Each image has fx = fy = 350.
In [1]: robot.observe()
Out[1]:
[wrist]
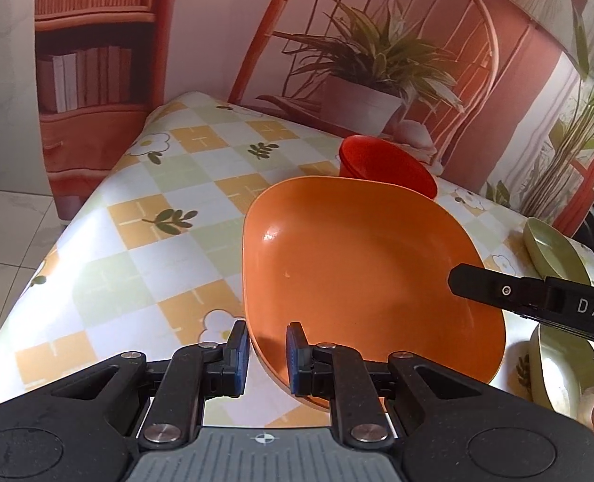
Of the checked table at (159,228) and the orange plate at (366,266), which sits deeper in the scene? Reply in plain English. The checked table sits farther back.
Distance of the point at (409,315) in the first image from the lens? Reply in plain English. About 19.7 cm from the camera.
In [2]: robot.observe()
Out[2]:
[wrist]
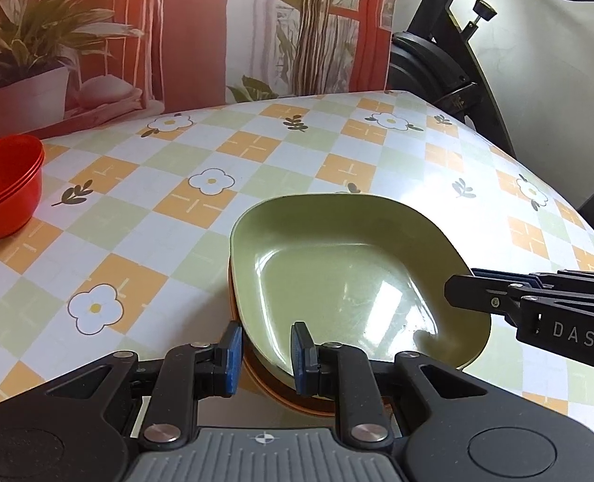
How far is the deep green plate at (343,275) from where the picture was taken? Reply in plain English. The deep green plate at (343,275) sits about 22.1 cm away.
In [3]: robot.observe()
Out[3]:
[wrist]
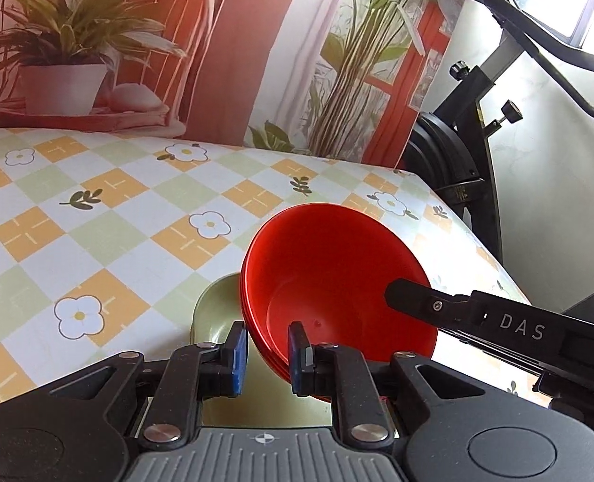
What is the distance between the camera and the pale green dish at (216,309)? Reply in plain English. About 23.3 cm from the camera.
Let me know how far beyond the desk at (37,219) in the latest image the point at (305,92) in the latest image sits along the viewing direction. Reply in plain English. 35.1 cm farther.
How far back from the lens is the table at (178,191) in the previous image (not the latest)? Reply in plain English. I'd say 31.2 cm.
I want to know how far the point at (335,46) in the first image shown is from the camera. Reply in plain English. 48.1 cm, roughly.
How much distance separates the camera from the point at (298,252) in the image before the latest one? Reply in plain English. That's 22.8 cm.
